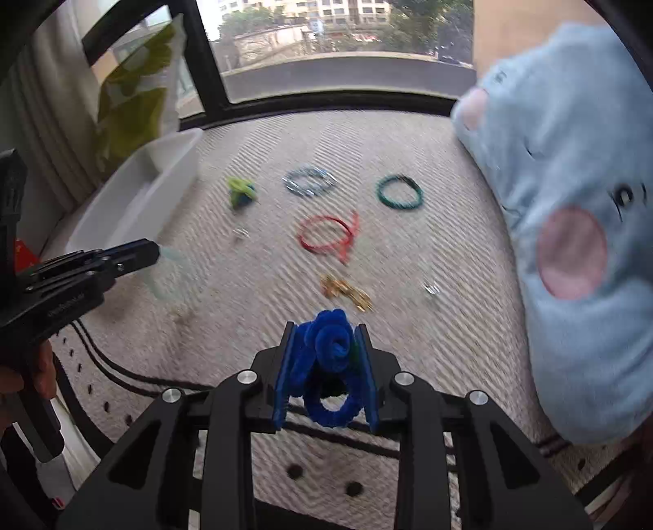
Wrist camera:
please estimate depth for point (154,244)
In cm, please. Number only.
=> 16
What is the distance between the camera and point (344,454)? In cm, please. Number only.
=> 15
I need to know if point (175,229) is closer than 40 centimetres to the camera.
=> yep
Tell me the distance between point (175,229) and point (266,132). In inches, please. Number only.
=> 10
